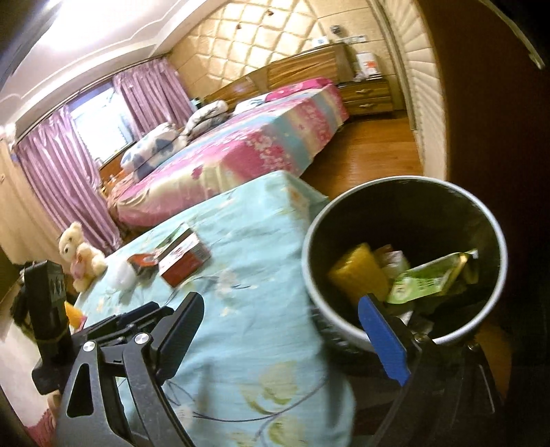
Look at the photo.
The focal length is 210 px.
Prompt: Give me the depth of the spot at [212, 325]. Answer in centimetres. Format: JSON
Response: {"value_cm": 20.1}

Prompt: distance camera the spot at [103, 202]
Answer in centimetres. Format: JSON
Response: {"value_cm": 169.2}

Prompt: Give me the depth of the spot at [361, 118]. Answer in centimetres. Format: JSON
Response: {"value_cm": 163.1}

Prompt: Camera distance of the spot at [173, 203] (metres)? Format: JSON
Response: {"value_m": 0.866}

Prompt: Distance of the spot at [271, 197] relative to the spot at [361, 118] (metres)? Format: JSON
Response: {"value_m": 1.844}

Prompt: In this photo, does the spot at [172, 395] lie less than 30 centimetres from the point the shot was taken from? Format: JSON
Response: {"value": true}

